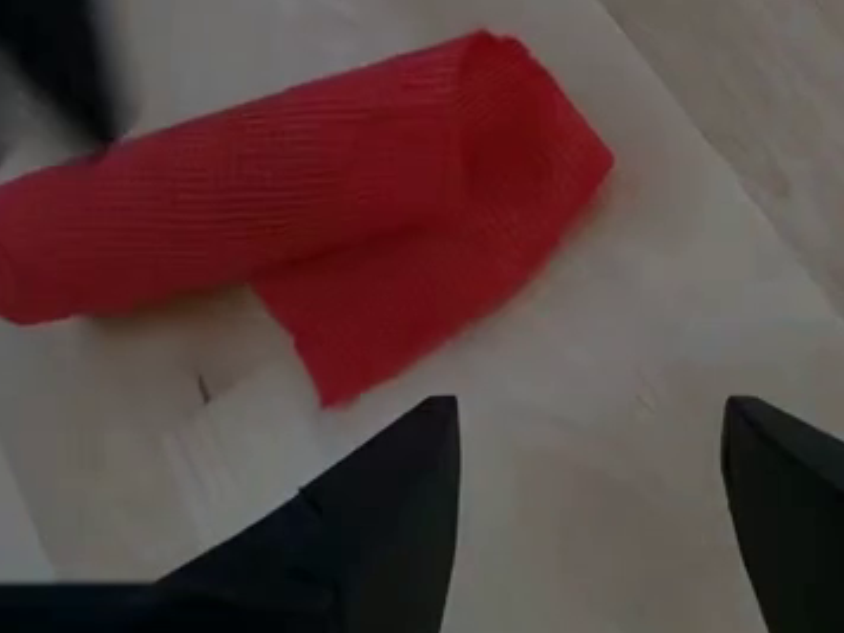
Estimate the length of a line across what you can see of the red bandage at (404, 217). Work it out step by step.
Physical span ≈ 14.1 cm
Edges: (98, 315), (611, 152)
Span in pixels = √((611 − 98)² + (315 − 152)²) = 538 px
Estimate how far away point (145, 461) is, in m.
0.217
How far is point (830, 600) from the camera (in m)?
0.075
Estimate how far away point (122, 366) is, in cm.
22.3
